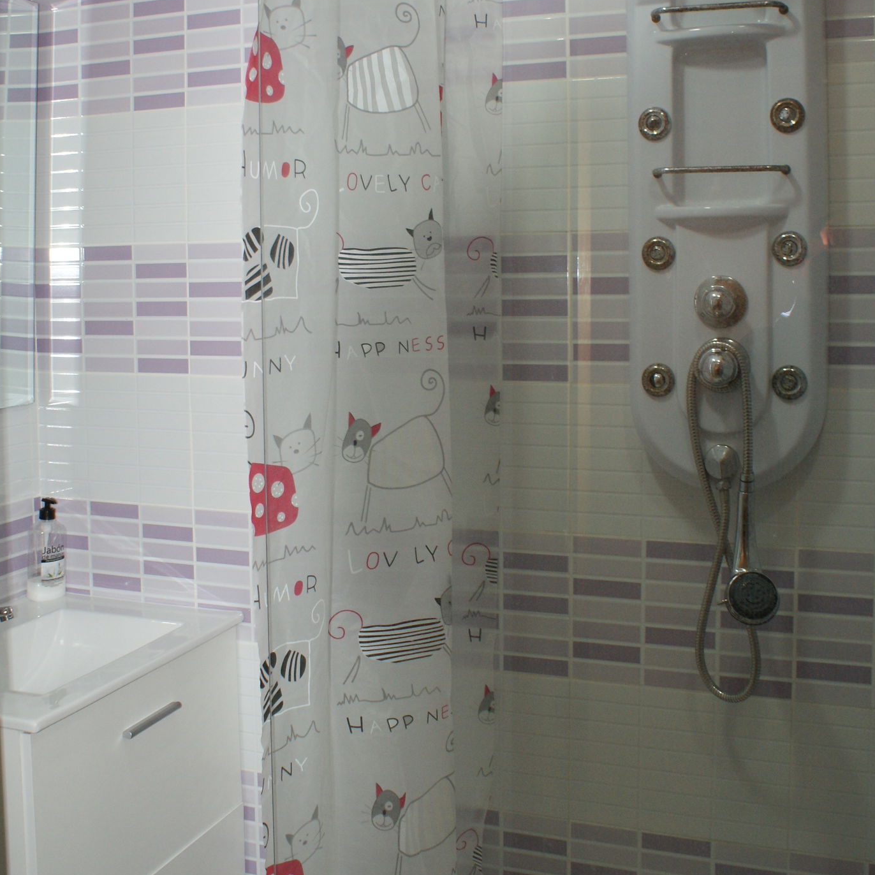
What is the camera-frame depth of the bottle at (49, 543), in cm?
225.2
